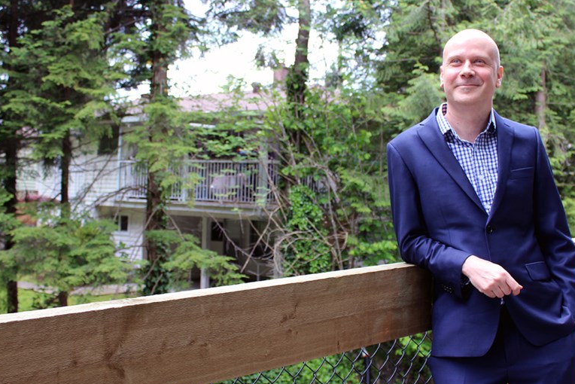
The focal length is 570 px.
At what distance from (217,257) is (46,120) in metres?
3.96

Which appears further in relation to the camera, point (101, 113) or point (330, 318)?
point (101, 113)

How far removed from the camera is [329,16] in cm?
1193

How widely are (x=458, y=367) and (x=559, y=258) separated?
44 centimetres

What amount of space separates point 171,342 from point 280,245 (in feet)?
33.5

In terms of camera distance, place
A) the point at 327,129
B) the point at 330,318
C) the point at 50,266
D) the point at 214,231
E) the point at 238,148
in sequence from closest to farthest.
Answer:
the point at 330,318 → the point at 50,266 → the point at 327,129 → the point at 238,148 → the point at 214,231

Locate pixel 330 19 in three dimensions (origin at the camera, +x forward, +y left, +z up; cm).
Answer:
(1201, -91, 362)

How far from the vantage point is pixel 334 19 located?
39.3 ft

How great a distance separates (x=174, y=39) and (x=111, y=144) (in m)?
3.73

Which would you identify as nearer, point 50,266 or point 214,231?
point 50,266

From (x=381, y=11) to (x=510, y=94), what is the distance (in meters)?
3.15

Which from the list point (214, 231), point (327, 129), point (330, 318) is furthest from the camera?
point (214, 231)

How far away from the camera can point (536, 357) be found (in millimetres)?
1527

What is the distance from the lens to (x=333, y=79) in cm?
1202

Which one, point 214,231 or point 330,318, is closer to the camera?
point 330,318

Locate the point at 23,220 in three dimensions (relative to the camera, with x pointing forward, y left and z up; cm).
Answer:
(1157, 520, -58)

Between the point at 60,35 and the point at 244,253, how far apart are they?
204 inches

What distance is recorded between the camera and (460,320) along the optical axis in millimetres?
1548

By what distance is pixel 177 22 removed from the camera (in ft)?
37.4

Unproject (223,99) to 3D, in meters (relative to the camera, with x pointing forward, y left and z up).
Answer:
(12.57, 1.40, 2.01)

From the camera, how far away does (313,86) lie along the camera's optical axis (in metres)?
12.3

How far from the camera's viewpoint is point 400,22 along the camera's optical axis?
10.1 meters

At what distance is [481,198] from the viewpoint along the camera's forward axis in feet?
5.27
